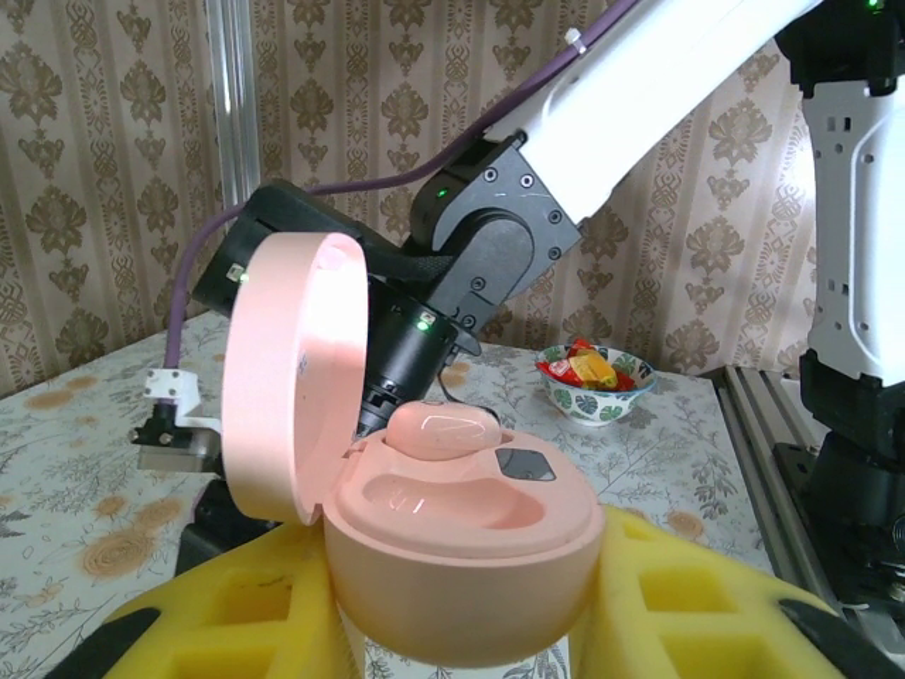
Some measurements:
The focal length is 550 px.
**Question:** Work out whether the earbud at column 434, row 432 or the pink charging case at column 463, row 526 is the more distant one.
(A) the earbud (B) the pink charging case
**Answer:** (A) the earbud

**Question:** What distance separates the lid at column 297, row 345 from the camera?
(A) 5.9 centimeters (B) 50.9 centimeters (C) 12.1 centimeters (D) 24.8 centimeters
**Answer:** (A) 5.9 centimeters

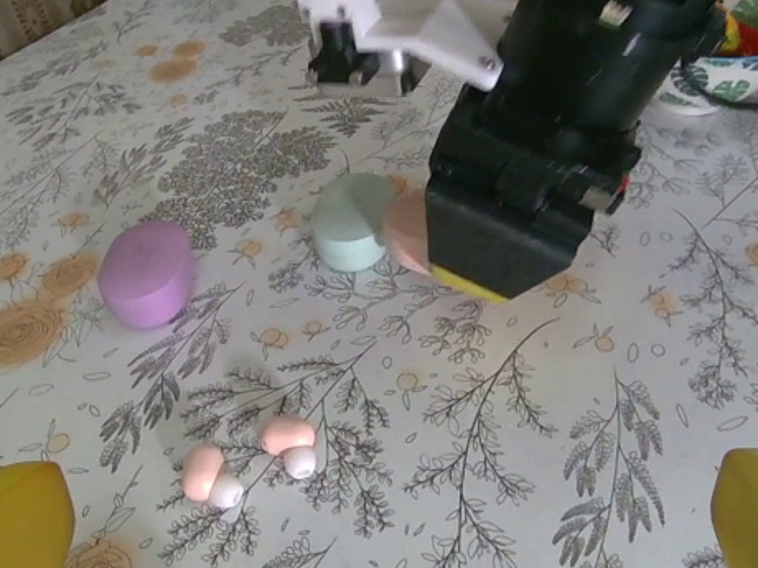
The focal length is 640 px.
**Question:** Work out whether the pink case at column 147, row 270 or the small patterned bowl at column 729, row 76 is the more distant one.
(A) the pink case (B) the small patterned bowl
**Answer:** (B) the small patterned bowl

